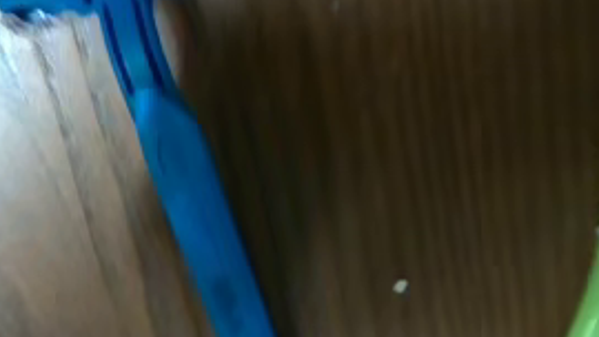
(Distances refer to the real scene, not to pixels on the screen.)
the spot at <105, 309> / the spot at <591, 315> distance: 0.10 meters
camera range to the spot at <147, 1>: 0.12 meters
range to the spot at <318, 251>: 0.15 meters
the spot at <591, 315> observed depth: 0.15 meters
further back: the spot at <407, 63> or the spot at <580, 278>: The spot at <580, 278>
